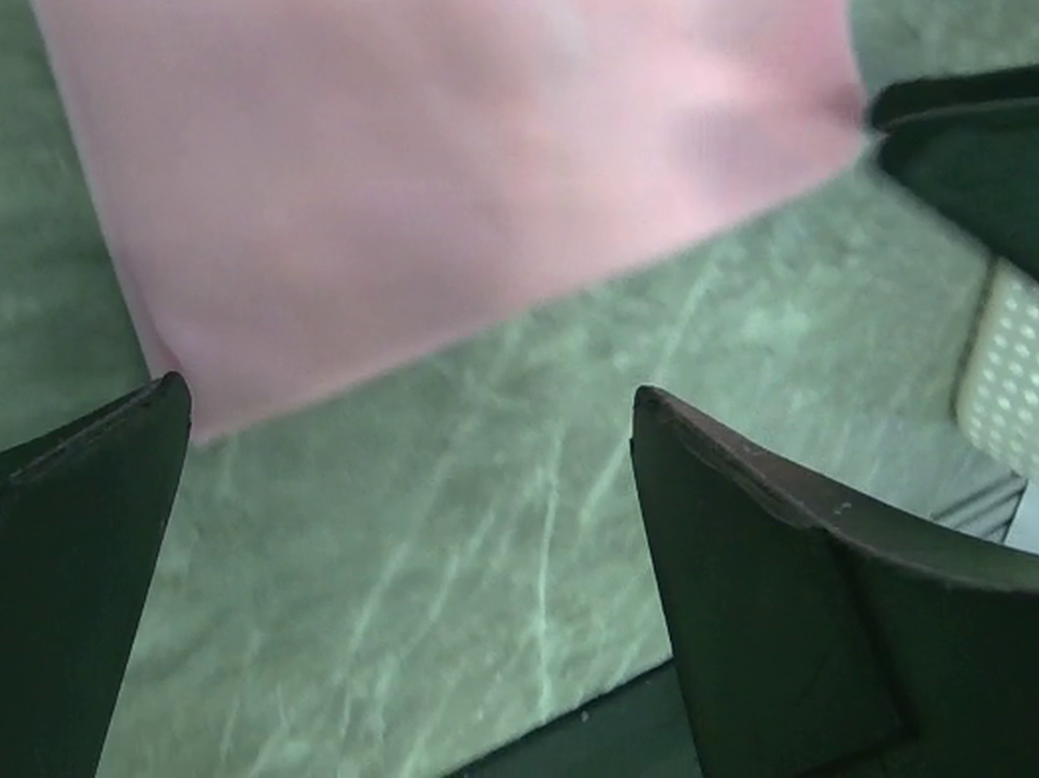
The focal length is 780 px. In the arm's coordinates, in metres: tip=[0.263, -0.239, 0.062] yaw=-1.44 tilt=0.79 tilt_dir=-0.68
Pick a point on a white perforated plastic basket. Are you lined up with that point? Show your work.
White perforated plastic basket: pixel (1018, 378)
Where the gripper would land if lowered vertically: (291, 318)
Offset right in the image ≈ 0.411 m
Offset up in the image ≈ -0.116 m
Image right, in the arm's axes = (cos(yaw), sin(yaw)) = (cos(-1.44), sin(-1.44)) = (0.130, -0.991)
Image up, in the arm's axes = (-sin(yaw), cos(yaw)) = (0.991, 0.130)
Move = offset right * image right + offset up * image up = 0.411 * (0.130, -0.991) + (-0.116) * (0.991, 0.130) = (-0.062, -0.422) m
New position = tip + move = (0.263, -0.239) + (-0.062, -0.422) = (0.201, -0.661) m
Length of the move = sqrt((-0.062)^2 + (-0.422)^2) = 0.427 m
Lined up (within 0.02 m)? 0.427 >= 0.02, so no
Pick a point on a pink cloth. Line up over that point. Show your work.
Pink cloth: pixel (398, 85)
Where the gripper would land if lowered vertically: (291, 318)
Offset right in the image ≈ 0.025 m
Offset up in the image ≈ 0.054 m
Image right, in the arm's axes = (cos(yaw), sin(yaw)) = (cos(-1.44), sin(-1.44)) = (0.130, -0.991)
Image up, in the arm's axes = (-sin(yaw), cos(yaw)) = (0.991, 0.130)
Move = offset right * image right + offset up * image up = 0.025 * (0.130, -0.991) + 0.054 * (0.991, 0.130) = (0.057, -0.018) m
New position = tip + move = (0.263, -0.239) + (0.057, -0.018) = (0.320, -0.257) m
Length of the move = sqrt(0.057^2 + (-0.018)^2) = 0.060 m
Already lined up (within 0.02 m)? 0.060 >= 0.02, so no
